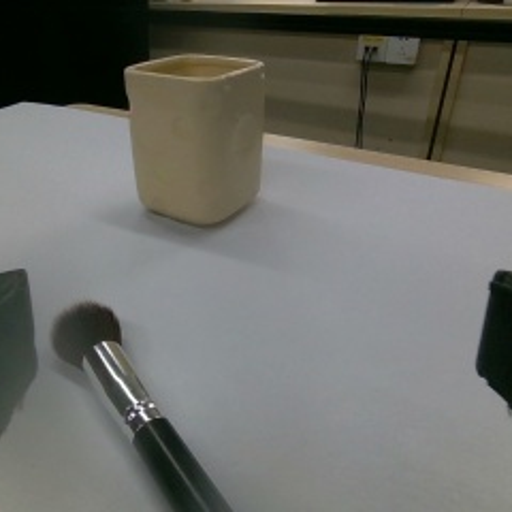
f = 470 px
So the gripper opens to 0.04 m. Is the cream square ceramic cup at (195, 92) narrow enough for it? No.
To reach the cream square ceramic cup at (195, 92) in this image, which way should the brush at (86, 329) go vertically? Up.
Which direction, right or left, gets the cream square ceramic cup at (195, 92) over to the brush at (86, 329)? Left.
